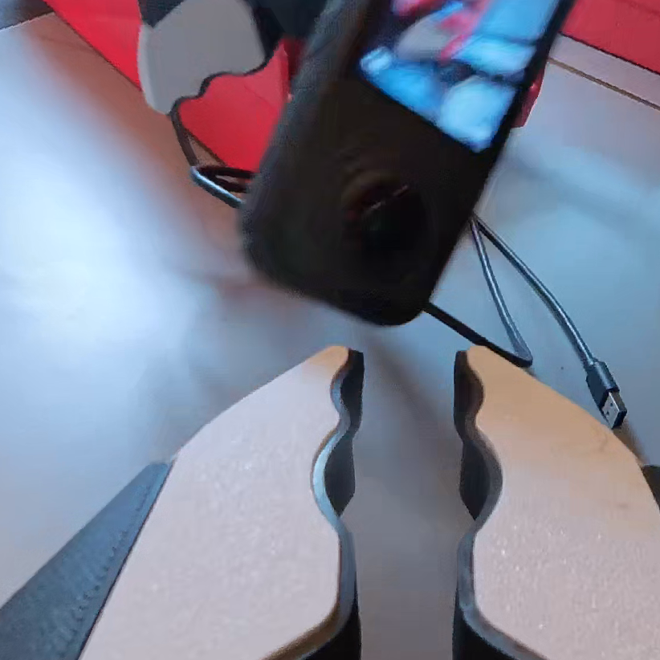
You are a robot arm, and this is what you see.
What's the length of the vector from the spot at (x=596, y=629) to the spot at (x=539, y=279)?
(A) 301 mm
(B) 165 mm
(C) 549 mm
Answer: A
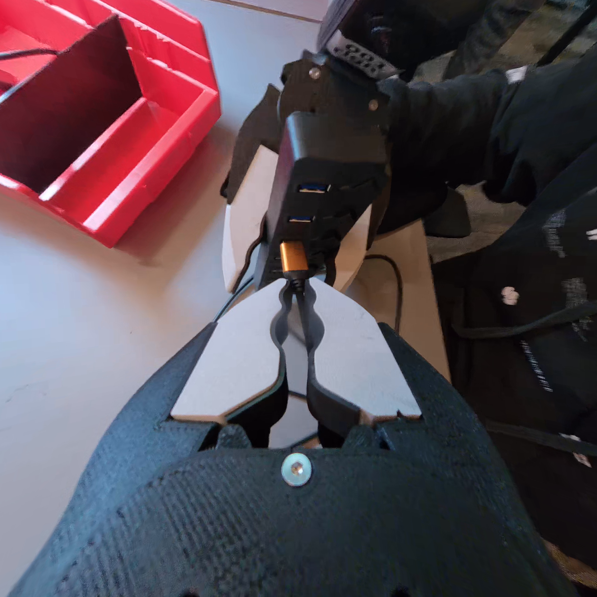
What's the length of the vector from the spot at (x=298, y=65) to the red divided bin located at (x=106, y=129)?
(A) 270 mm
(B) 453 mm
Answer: A
